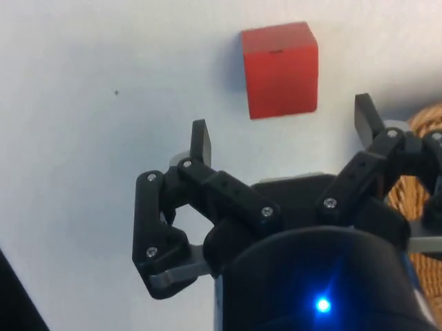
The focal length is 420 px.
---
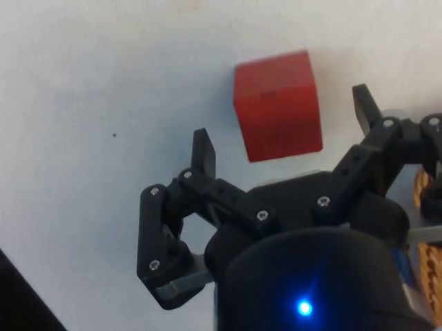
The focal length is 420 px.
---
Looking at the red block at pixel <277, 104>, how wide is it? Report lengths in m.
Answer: I'd estimate 0.048 m.
